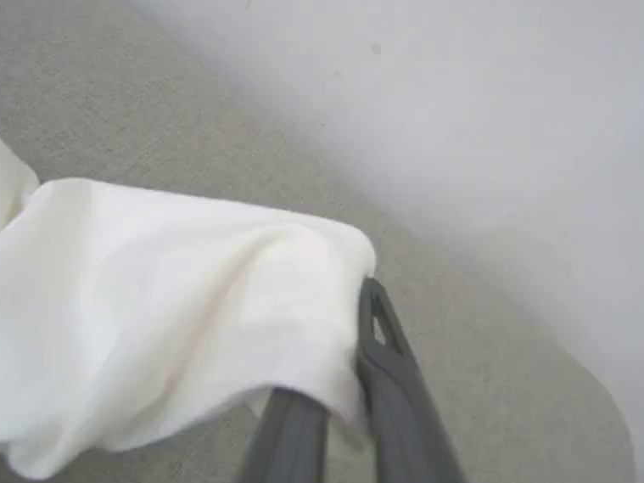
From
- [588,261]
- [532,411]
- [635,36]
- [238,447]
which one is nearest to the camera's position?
[238,447]

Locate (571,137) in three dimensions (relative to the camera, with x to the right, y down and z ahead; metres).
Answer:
(0.212, -0.089, 0.340)

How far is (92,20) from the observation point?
0.308 meters

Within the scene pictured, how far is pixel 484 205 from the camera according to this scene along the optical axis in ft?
1.422

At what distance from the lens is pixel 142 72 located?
11.98 inches

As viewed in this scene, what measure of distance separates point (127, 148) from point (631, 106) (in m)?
0.362

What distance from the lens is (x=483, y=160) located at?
1.296 ft

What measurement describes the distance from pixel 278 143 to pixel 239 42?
165 millimetres

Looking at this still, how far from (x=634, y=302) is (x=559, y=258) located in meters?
0.096

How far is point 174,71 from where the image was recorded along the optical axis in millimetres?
319

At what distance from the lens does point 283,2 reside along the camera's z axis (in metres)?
0.374

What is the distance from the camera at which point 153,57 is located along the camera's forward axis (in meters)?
0.317

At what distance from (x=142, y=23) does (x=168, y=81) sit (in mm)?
62

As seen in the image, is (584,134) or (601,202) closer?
(584,134)

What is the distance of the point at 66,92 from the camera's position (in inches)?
10.52

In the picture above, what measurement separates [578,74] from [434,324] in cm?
22.1

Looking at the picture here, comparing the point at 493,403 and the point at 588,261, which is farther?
the point at 588,261

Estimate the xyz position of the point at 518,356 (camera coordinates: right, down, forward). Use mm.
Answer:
(166, 98, 345)

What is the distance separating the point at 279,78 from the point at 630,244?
0.388 m

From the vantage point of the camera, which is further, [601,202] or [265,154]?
[601,202]

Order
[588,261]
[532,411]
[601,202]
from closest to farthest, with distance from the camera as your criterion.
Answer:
[532,411], [601,202], [588,261]

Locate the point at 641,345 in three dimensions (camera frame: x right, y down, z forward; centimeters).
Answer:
(38.1, 12.5, 47.0)

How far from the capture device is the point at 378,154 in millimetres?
449
